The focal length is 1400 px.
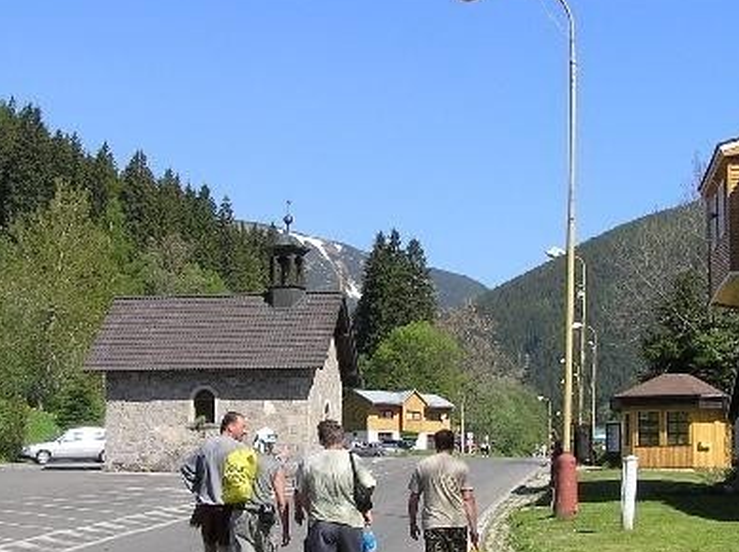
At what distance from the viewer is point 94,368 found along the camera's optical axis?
54.1 m

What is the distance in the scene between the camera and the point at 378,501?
34.5m

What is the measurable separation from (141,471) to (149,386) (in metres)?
3.45

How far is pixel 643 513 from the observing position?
1002 inches

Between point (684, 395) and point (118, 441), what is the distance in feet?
72.0

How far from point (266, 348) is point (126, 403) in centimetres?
604

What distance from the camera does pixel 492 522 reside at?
91.5 ft

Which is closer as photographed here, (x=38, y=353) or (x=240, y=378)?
(x=240, y=378)

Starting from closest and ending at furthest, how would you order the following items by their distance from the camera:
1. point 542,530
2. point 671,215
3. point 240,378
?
point 542,530 < point 240,378 < point 671,215

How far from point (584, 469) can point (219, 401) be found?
1426 centimetres

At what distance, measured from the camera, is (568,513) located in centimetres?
2445

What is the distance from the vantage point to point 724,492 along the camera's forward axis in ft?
107

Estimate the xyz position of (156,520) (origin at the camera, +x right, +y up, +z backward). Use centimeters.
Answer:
(-421, -484, -2735)

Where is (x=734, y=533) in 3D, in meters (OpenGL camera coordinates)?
(5.35, -3.79, -20.43)

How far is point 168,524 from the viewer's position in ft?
86.5

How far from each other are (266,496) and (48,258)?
67.6 m

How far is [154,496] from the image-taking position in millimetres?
36123

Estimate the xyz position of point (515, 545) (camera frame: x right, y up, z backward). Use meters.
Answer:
(2.26, -4.17, -21.45)

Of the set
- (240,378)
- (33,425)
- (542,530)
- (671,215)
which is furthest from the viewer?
(671,215)

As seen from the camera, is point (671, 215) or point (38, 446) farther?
point (671, 215)

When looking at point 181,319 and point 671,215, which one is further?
point 671,215

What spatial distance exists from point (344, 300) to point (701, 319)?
50.5ft

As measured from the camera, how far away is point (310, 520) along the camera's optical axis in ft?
38.3
